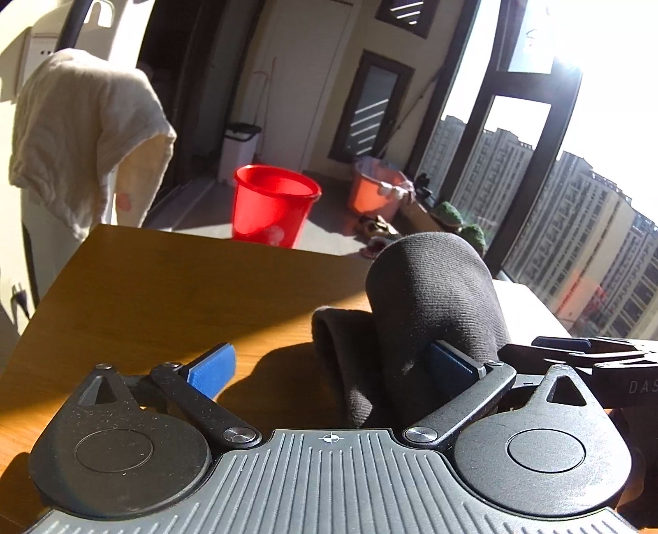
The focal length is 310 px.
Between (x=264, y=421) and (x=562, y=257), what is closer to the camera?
(x=264, y=421)

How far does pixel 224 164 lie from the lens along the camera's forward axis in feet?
5.761

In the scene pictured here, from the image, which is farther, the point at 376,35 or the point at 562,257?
the point at 376,35

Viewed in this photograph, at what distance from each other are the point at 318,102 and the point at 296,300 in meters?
2.236

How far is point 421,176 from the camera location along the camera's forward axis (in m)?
2.180

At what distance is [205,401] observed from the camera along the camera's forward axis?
0.074 metres

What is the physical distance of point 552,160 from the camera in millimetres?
1017

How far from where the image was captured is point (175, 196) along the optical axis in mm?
1453

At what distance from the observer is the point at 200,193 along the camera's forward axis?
1.591 metres

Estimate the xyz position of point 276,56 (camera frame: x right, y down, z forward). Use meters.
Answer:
(-0.402, -1.569, 1.825)

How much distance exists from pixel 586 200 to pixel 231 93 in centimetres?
228.1

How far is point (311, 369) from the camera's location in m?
0.190

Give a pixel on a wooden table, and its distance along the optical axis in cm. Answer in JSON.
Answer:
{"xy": [173, 288], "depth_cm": 21.0}

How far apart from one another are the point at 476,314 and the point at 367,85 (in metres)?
2.408

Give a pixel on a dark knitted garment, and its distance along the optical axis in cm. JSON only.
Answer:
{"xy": [432, 296], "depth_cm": 15.1}

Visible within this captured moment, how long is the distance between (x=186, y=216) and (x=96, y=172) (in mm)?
1244

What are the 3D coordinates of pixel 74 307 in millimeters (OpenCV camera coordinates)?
(-177, 24, 155)

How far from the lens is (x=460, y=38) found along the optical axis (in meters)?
1.764

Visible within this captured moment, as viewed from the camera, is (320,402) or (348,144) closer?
(320,402)
